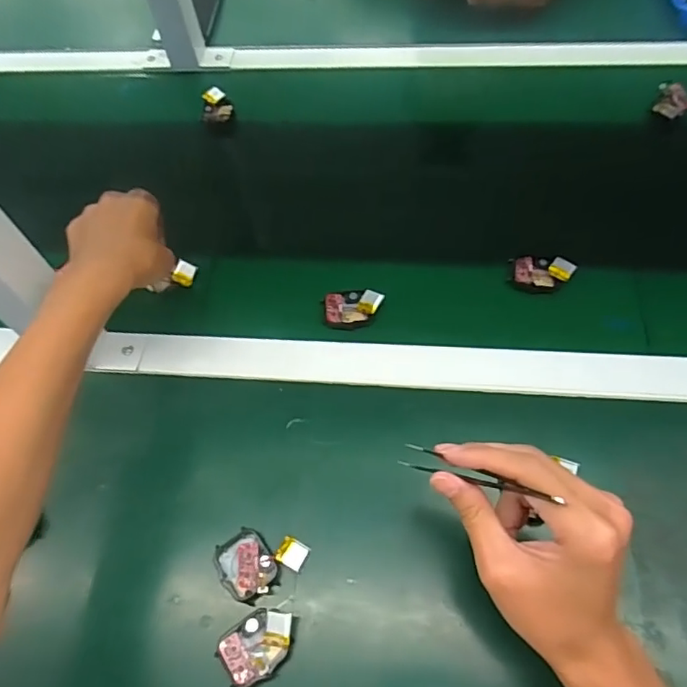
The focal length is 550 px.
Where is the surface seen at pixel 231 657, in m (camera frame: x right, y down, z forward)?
(-0.076, 0.212, 0.369)

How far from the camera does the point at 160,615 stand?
1.443ft

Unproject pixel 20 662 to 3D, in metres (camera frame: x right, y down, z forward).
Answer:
(-0.237, 0.234, 0.401)

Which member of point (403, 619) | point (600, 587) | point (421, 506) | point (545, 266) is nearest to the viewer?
point (600, 587)

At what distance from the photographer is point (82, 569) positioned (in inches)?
17.05

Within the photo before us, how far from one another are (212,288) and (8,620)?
31.3 centimetres

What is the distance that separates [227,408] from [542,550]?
10.98 inches

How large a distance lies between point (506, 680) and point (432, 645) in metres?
0.051

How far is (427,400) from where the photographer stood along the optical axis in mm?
464

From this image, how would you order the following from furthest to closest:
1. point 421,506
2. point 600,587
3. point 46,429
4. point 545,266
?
point 545,266 → point 421,506 → point 46,429 → point 600,587

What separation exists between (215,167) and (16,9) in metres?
0.438

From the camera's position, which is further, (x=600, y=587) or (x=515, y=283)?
(x=515, y=283)

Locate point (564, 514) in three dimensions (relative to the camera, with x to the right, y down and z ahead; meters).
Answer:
(0.113, 0.088, 0.280)

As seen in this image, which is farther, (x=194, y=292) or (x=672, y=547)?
(x=194, y=292)

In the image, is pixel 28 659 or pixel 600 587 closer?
pixel 600 587

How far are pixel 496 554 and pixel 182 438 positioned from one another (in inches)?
11.06

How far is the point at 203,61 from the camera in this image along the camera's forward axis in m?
0.713

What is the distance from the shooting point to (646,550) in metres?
0.398

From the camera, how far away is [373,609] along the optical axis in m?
0.379

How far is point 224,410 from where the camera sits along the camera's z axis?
472 mm

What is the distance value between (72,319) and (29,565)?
209mm

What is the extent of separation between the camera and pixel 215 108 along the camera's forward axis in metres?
0.659

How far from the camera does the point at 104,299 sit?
1.237ft
